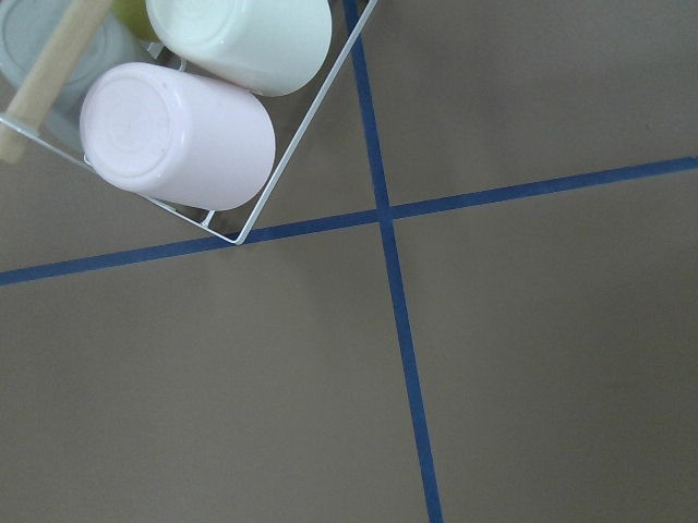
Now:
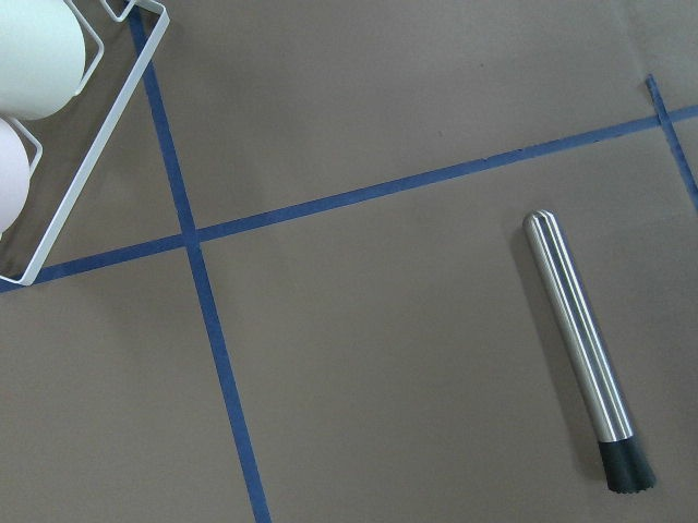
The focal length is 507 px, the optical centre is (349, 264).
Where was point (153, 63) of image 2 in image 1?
[362, 37]
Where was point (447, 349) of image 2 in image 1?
[627, 351]
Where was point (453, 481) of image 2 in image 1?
[616, 479]
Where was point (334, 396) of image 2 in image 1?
[507, 381]
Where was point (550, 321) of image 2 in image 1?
out of view
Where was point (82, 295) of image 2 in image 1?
[284, 258]
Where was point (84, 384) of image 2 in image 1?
[282, 338]
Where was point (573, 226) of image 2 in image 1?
out of view
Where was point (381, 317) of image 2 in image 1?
[562, 311]
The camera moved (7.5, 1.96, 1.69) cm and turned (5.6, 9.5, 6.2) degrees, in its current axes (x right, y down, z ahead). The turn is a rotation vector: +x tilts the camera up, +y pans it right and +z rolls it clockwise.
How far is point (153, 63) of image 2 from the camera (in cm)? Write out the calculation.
In image 1: (362, 37)
Lens distortion: small
Corrected for the turn = (362, 37) rotated by (-5.6, -9.5, -6.2) degrees = (257, 96)
Parallax in x = 257 - 153 = 104 px
Pixels from centre = 257 - 349 = -92 px
Depth = (focal length * move right - pixels from centre * move ahead) / parallax = (507 * 7.5 - (-92) * 1.69) / 104 = (3802.5 - (-155.48)) / 104 = 3957.98 / 104 = 38.1 cm
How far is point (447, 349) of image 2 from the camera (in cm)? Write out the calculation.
In image 1: (627, 351)
Lens distortion: small
Corrected for the turn = (627, 351) rotated by (-5.6, -9.5, -6.2) degrees = (540, 370)
Parallax in x = 540 - 447 = 93 px
Pixels from centre = 540 - 349 = 191 px
Depth = (focal length * move right - pixels from centre * move ahead) / parallax = (507 * 7.5 - 191 * 1.69) / 93 = (3802.5 - 322.79) / 93 = 3479.71 / 93 = 37.4 cm
